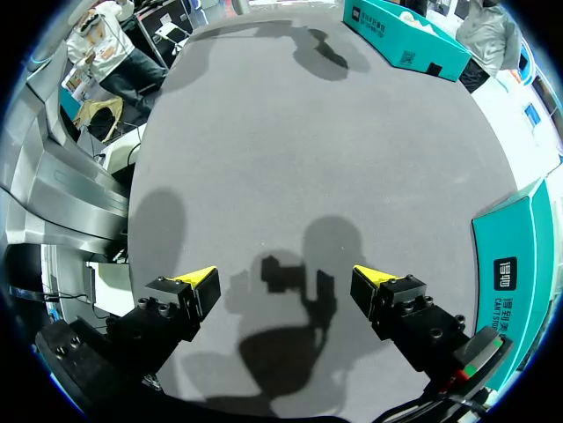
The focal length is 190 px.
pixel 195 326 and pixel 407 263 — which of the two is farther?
pixel 407 263

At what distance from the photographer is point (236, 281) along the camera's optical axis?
0.22m

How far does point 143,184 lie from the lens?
0.27 metres

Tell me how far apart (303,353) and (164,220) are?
11.05 inches

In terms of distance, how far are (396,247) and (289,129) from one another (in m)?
0.23

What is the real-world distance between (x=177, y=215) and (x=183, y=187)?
46mm

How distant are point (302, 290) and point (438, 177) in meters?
0.28

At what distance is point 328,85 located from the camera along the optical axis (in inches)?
11.97

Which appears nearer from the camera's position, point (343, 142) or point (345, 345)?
point (345, 345)

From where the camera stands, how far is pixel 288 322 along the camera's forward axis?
19.8 centimetres

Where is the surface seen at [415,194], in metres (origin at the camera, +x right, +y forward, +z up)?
(0.196, 0.231, 0.013)

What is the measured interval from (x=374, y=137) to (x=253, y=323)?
0.32 meters

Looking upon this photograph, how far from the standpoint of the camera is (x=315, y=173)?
25.2 centimetres

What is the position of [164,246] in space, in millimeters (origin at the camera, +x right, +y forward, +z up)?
(-186, 237, -66)

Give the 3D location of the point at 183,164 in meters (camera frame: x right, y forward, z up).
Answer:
(-0.171, 0.275, 0.065)

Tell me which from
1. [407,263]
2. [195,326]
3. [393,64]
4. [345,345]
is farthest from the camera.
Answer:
[393,64]

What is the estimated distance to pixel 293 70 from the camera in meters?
0.32

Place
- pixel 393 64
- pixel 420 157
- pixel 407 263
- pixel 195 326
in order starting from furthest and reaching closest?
pixel 393 64 > pixel 420 157 > pixel 407 263 > pixel 195 326

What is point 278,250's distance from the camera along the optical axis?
0.742ft

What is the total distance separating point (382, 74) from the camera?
31.2 cm

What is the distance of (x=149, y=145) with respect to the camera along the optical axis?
299 millimetres

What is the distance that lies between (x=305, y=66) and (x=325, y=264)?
39.0 centimetres

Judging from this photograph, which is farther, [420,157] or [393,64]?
[393,64]
